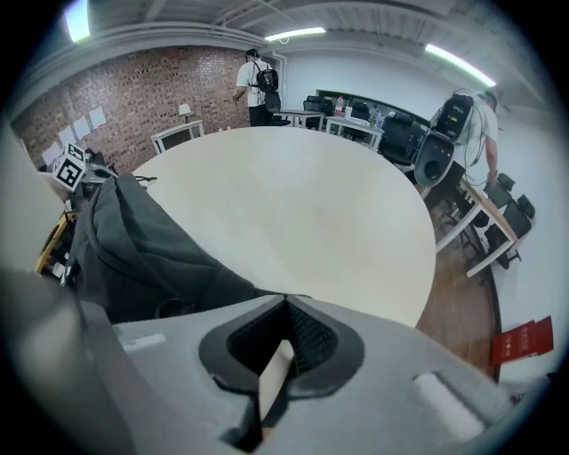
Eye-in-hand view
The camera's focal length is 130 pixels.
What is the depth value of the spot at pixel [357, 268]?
14.5 cm.
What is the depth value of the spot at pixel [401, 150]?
165.0 cm.
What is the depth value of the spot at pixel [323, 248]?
16.3 cm.
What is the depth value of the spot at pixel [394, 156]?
160.2 cm.
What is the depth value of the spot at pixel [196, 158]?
35.9 cm.
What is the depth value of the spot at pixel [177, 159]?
37.1 cm.
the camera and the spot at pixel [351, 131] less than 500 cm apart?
Yes.
